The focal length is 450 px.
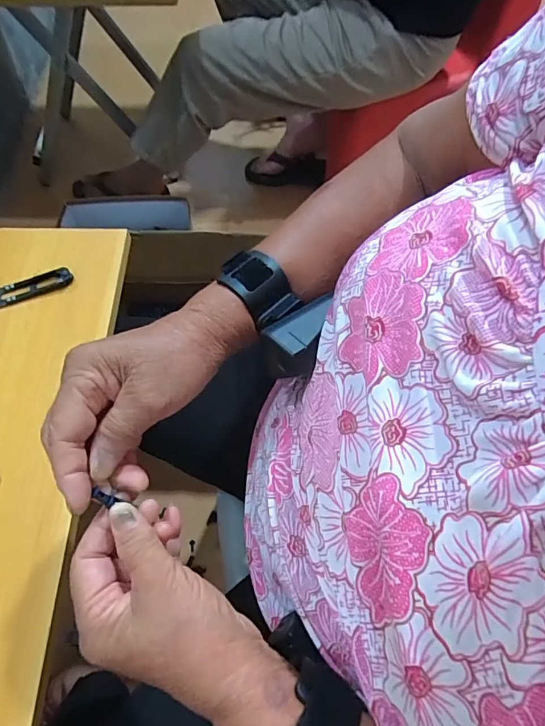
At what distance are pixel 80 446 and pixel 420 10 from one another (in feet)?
3.360

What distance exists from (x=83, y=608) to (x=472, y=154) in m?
0.335

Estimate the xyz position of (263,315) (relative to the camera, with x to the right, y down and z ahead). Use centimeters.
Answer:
(-0.6, -3.0, 29.9)

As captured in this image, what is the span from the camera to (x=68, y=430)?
24.7cm

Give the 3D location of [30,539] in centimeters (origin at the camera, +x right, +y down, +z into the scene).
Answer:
(-19.6, 14.4, 34.9)

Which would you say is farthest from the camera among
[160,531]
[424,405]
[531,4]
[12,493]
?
[531,4]

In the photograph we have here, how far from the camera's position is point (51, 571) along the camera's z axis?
33.9cm

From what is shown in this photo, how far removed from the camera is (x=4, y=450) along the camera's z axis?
38.5 cm

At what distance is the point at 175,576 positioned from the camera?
0.763 feet

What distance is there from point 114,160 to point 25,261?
3.768 ft

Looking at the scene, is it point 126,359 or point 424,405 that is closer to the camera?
point 424,405

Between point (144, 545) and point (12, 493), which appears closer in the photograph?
point (144, 545)

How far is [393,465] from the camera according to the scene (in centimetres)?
19.2

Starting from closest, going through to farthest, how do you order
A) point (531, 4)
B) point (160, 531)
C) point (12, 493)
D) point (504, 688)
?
point (504, 688)
point (160, 531)
point (12, 493)
point (531, 4)

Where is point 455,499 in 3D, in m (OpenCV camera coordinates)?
(0.073, 0.056, 0.179)

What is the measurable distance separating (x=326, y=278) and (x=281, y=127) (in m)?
1.115

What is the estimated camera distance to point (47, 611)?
327 mm

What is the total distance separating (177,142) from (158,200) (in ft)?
0.480

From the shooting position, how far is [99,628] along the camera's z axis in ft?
0.740

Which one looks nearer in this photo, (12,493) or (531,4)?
(12,493)

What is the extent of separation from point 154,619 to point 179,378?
5.09 inches

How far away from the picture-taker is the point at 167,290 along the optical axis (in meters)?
0.879

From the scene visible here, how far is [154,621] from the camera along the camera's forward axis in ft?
0.715
